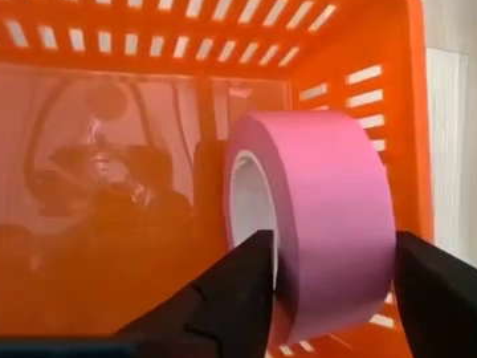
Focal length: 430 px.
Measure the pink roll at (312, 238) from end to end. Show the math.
Actual size ≈ 5.1 cm
Opposite edges: (292, 112), (328, 332)
Apparent size = √((328 − 292)² + (332 − 112)²) = 223 px
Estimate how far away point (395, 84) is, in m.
0.113
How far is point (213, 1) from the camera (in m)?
0.103
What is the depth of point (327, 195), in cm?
9.0
